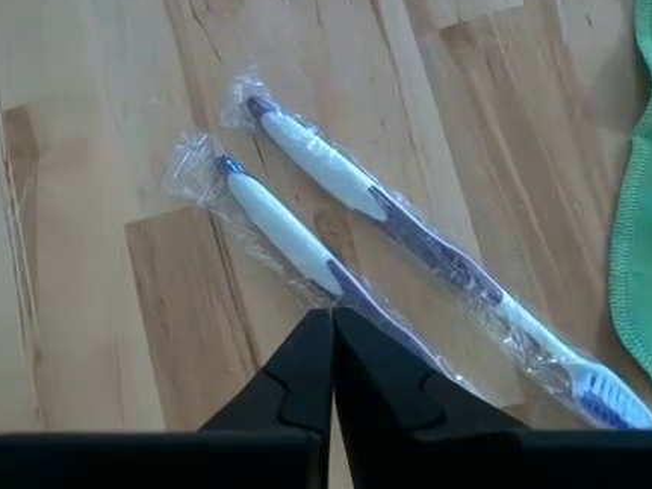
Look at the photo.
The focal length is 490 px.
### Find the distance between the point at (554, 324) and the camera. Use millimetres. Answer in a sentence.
From the lens, the point at (554, 324) is about 170 mm away.

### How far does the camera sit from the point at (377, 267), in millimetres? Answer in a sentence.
The image puts the point at (377, 267) at a depth of 176 mm.

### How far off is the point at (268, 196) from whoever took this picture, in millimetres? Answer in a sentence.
The camera sees the point at (268, 196) at a depth of 180 mm.

